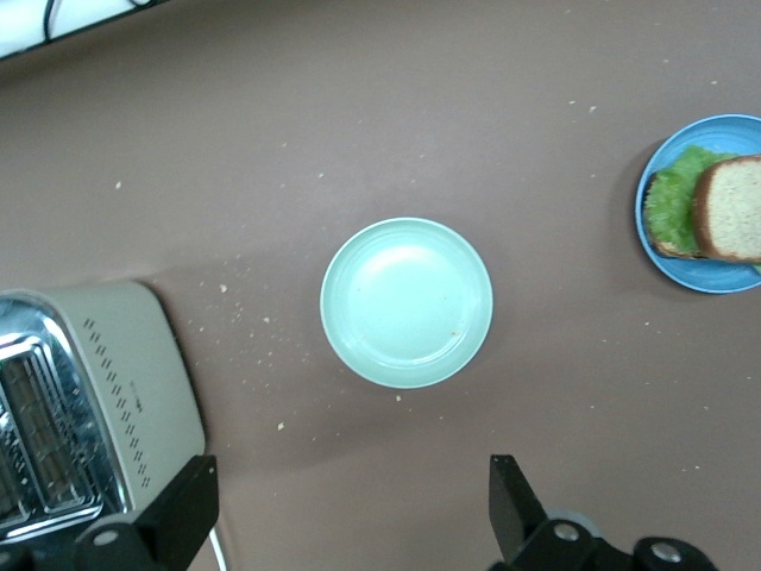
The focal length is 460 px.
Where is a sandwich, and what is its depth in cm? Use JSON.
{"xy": [731, 209], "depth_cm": 47.2}
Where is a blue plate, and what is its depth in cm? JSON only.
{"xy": [696, 277], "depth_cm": 53.0}
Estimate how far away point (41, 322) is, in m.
0.39
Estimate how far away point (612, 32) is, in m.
0.53
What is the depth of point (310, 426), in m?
0.57
